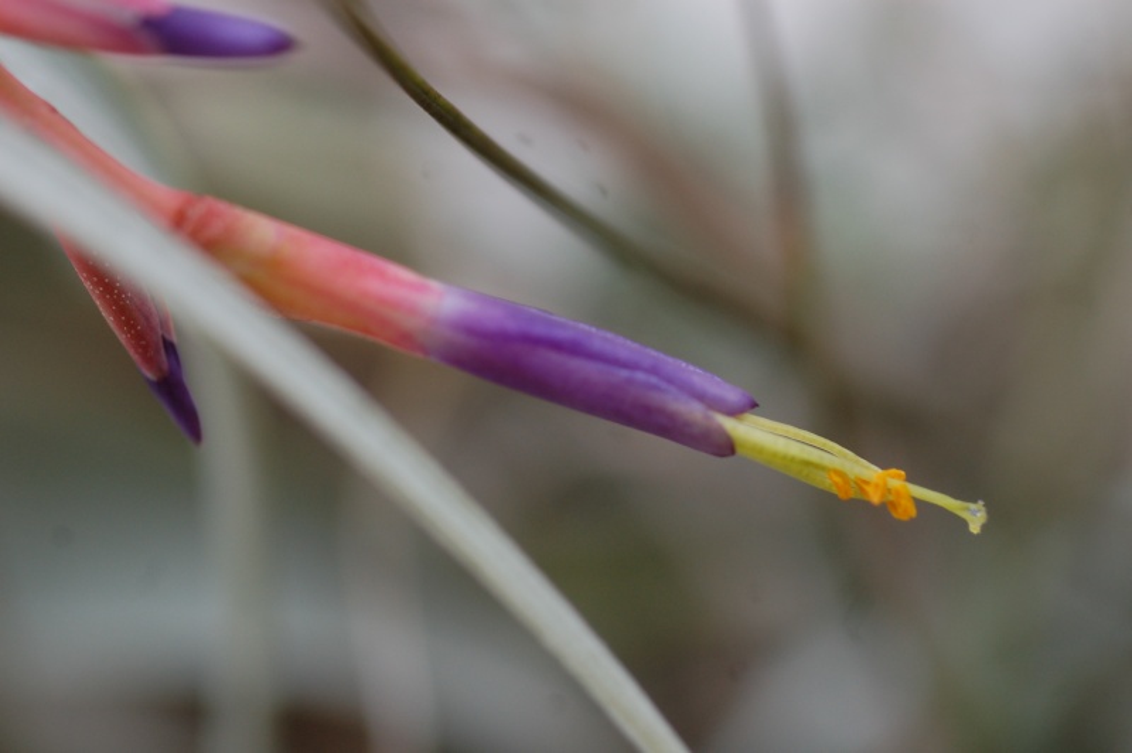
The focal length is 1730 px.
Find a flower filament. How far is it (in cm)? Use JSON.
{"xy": [836, 467], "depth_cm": 10.9}
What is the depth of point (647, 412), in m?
0.108
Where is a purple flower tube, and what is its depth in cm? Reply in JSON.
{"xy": [583, 370], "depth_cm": 10.7}
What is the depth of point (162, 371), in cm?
11.7
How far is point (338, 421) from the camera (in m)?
0.091
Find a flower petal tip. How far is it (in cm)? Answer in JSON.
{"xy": [177, 395], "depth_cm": 11.8}
